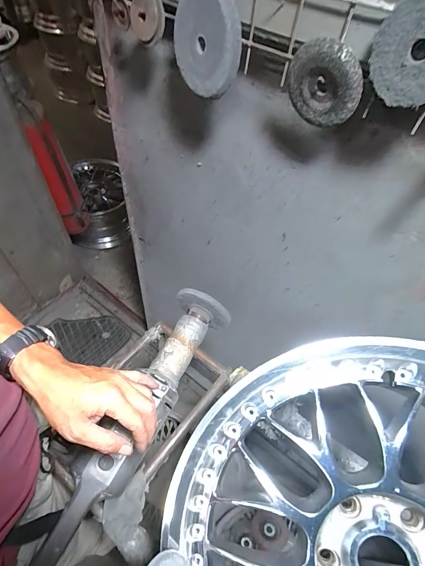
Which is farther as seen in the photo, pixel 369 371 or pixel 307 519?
pixel 369 371

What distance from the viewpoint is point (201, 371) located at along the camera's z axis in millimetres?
1245

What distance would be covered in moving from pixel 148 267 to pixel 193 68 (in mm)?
599

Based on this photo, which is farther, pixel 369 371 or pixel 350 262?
pixel 350 262

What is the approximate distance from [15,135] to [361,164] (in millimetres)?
978

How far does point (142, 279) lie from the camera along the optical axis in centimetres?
105.7

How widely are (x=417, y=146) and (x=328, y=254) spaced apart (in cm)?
19.6

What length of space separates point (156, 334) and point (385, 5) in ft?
1.764

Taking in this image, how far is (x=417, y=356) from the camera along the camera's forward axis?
1.159 ft

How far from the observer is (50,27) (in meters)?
2.103

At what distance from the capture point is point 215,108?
0.543 m

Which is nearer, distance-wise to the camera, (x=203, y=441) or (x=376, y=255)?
(x=203, y=441)

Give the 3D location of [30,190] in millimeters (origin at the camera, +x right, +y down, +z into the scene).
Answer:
(-607, -296, 1047)

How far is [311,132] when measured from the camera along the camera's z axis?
1.508 ft

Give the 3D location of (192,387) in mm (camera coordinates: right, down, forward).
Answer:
(-86, 439, 1230)

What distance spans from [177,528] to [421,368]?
0.336 metres

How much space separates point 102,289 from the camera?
1.482 m

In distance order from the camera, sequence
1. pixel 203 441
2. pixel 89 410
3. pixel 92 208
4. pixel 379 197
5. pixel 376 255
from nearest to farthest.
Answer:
1. pixel 89 410
2. pixel 203 441
3. pixel 379 197
4. pixel 376 255
5. pixel 92 208

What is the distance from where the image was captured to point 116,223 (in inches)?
65.80

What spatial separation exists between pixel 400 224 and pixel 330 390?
26.2 centimetres

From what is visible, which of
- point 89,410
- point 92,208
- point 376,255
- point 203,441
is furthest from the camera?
point 92,208

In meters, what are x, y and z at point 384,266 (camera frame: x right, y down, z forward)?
(0.275, -0.020, 0.530)

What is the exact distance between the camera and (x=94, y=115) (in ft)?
8.239
